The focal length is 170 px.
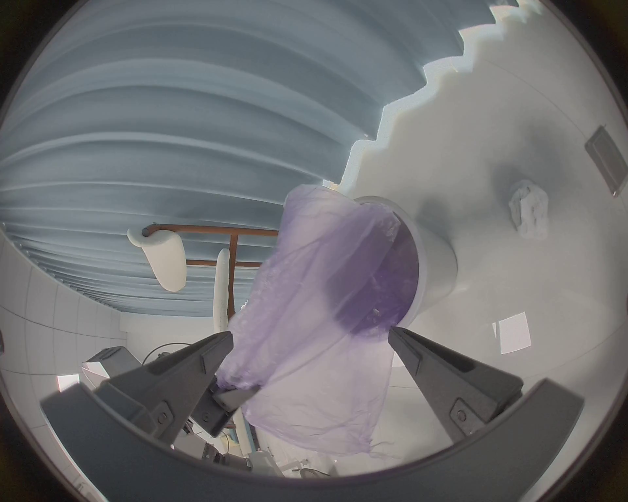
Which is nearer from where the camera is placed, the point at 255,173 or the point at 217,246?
the point at 255,173

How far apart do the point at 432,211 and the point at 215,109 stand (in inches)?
25.44

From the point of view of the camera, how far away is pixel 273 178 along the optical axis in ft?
2.070

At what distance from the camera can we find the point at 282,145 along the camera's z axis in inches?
18.69

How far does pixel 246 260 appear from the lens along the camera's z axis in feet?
3.247

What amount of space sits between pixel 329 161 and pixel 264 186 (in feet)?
0.875

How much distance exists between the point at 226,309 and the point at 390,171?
25.53 inches

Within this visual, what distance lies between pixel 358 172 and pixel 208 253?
87.9 cm

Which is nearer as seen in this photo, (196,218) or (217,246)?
(196,218)

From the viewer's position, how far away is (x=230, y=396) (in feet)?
0.441

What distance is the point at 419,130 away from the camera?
36.9 centimetres

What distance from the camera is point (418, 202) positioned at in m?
0.392

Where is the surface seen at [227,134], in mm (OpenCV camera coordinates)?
(-244, -339, 391)

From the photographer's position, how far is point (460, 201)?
0.970 feet

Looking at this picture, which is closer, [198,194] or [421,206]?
[421,206]

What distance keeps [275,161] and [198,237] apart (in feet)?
1.986

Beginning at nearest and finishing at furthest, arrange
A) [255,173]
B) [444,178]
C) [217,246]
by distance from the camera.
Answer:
1. [444,178]
2. [255,173]
3. [217,246]

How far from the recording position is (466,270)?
0.923ft

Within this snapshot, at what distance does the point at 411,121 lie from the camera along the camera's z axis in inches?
15.22

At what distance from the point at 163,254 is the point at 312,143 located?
666mm

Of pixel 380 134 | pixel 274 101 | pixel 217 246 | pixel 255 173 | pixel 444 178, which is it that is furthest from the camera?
pixel 217 246

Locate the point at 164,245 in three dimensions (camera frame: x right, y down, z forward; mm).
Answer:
(-494, -24, 450)

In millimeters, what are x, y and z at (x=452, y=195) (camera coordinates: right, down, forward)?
(327, -133, 311)
